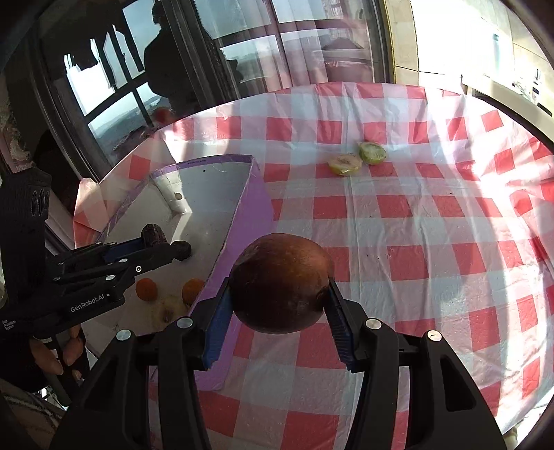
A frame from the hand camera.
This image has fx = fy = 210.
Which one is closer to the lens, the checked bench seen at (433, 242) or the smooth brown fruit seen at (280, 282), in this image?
The smooth brown fruit.
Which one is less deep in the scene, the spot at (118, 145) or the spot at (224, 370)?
The spot at (224, 370).
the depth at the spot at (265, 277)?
9.7 cm.
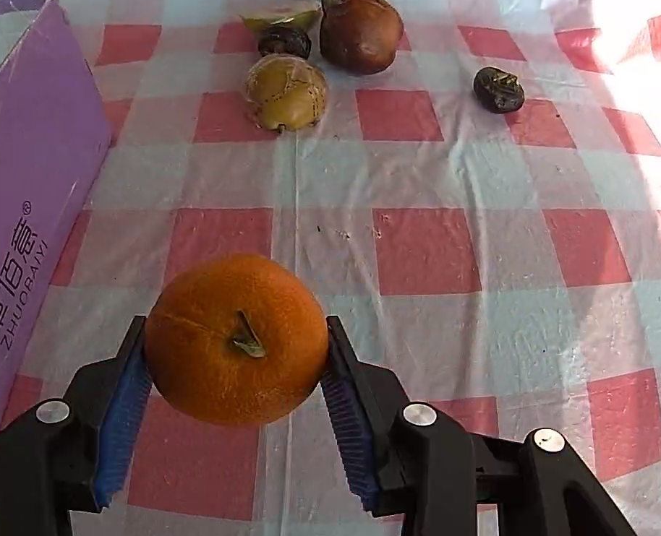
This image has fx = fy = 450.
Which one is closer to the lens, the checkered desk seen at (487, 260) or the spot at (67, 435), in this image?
The spot at (67, 435).
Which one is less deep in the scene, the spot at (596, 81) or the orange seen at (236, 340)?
The orange seen at (236, 340).
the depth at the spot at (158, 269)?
22.9 cm.
